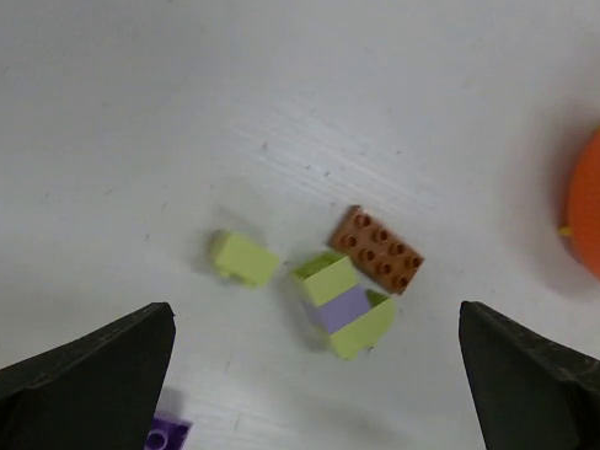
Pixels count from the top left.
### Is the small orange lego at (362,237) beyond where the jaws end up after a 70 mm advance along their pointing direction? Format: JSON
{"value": true}

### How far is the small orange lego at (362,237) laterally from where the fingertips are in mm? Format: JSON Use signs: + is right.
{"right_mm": 26}

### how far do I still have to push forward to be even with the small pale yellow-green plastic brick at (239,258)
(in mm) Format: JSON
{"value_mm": 86}

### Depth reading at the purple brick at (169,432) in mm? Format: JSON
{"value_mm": 272}

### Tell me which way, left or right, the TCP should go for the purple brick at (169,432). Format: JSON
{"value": "left"}

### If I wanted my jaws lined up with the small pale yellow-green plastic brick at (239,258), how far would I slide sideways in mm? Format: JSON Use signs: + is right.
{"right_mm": -45}

